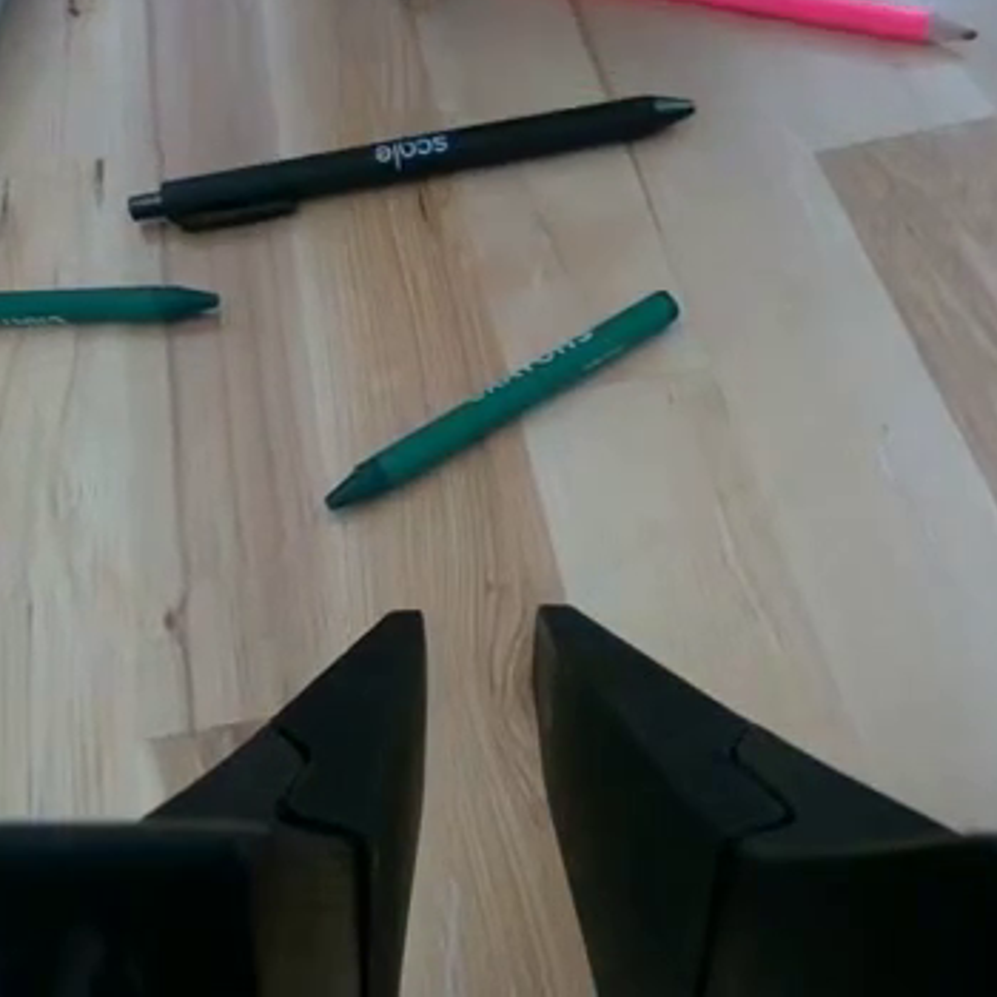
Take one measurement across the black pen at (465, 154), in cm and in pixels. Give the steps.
True span ≈ 14.6 cm
Opposite edges: (133, 216), (694, 112)
Apparent span = √((694 - 133)² + (216 - 112)²) = 571 px
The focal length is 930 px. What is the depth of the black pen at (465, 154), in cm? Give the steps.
Distance from the camera = focal length × true span / apparent span = 930 × 14.6 / 571 = 23.8 cm
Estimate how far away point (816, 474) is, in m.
0.188
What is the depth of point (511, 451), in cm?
19.8
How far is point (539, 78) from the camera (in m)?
0.250
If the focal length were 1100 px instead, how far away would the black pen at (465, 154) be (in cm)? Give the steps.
Distance from the camera = focal length × true span / apparent span = 1100 × 14.6 / 571 = 28.1 cm
